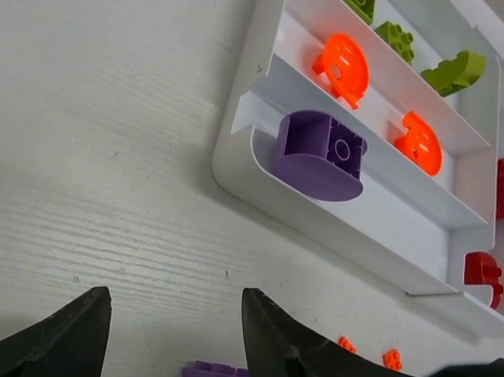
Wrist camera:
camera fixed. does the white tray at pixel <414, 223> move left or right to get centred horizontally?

left

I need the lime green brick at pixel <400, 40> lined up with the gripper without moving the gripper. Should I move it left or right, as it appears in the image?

left

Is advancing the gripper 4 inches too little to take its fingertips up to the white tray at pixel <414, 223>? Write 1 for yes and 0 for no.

1

